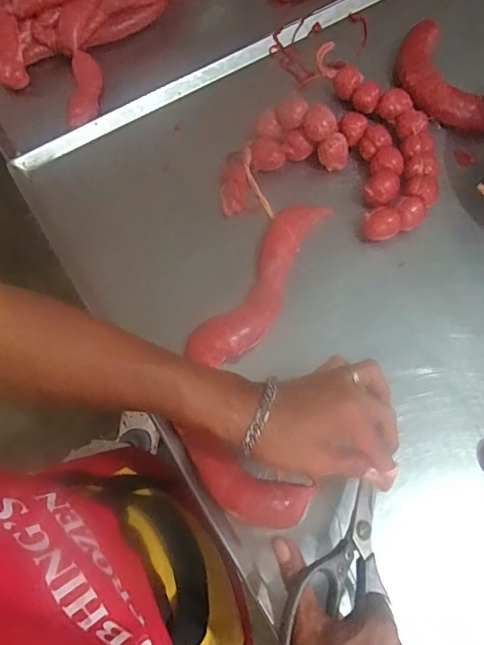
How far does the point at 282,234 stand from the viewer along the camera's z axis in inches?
19.92

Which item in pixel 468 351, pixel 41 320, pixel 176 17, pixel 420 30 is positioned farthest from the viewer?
pixel 176 17

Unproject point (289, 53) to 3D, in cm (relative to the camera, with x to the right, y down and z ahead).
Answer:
(6.5, -37.0, 63.3)

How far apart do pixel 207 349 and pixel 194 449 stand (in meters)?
0.096

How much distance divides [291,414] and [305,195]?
0.341 m

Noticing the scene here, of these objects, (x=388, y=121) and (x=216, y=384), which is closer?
(x=216, y=384)

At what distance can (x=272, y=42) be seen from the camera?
24.67 inches

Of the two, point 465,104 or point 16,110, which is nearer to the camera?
point 465,104

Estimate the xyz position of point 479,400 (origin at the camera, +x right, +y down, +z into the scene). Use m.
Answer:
(0.237, 0.078, 0.459)

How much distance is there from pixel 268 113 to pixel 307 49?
0.170 meters

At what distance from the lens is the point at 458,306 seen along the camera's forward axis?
49.6 cm

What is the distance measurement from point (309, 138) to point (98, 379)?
375mm

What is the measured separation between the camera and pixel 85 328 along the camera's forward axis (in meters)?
0.330

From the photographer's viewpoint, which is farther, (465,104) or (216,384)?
(465,104)

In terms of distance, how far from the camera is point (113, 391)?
328 millimetres

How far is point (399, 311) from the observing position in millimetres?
495

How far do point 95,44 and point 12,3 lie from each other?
0.377 ft

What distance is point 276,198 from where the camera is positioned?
0.583 m

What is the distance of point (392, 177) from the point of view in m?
0.519

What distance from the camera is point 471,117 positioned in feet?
1.844

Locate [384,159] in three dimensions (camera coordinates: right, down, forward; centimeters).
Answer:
(16.4, -18.8, 53.0)

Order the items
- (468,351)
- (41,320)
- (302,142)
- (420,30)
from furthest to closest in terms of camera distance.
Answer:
(420,30), (302,142), (468,351), (41,320)

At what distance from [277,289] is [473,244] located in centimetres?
22.9
